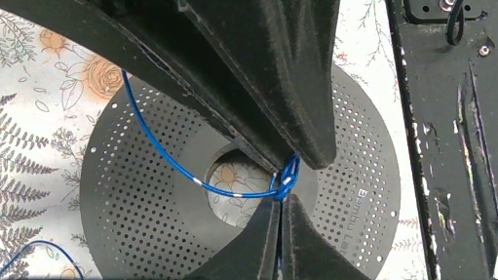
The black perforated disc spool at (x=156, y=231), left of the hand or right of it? left
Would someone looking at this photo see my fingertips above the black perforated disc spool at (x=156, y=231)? yes
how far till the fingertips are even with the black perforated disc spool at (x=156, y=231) 4.1 centimeters
